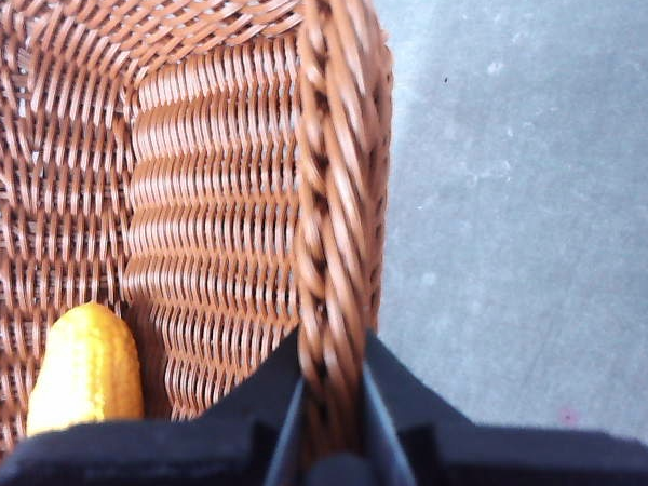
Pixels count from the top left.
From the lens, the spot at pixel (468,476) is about 5.3 centimetres away.
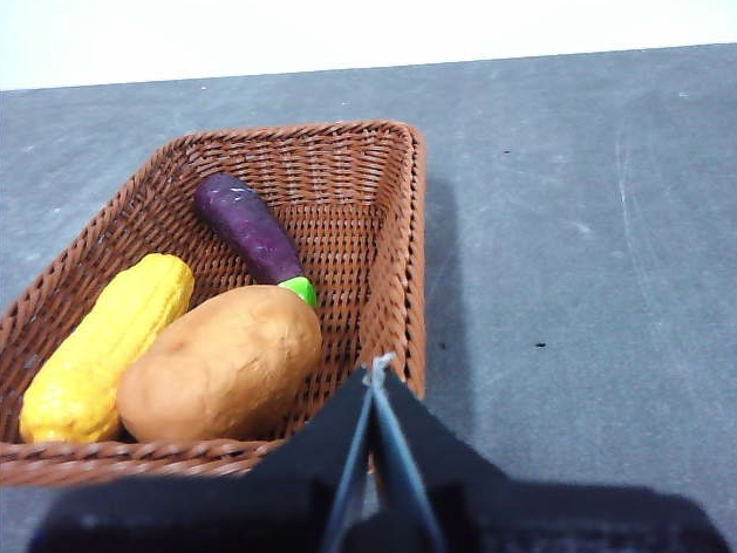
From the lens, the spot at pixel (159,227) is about 34.8 centimetres away.
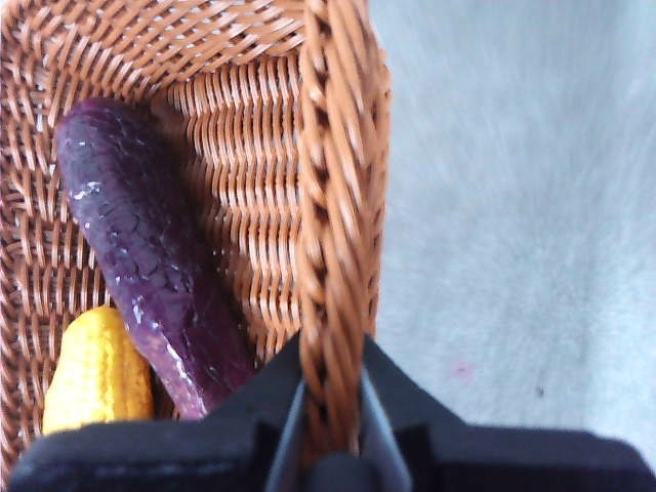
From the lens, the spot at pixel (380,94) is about 10.9 centimetres away.
